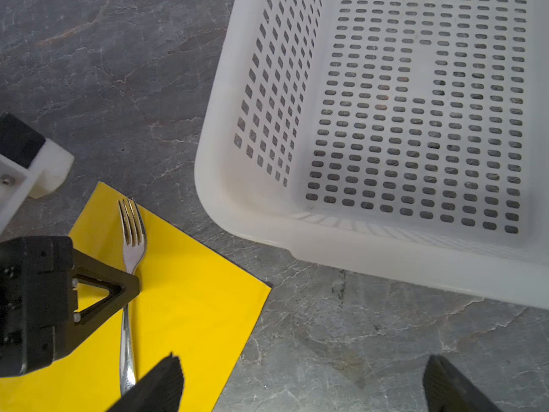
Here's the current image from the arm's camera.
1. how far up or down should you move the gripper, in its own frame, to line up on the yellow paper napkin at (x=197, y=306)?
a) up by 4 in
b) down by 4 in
b
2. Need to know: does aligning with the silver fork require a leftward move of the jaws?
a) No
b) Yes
b
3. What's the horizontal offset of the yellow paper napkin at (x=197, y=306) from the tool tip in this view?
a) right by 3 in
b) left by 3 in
b
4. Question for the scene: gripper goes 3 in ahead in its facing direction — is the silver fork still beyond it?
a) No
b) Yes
b
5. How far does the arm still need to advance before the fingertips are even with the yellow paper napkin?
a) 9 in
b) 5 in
b
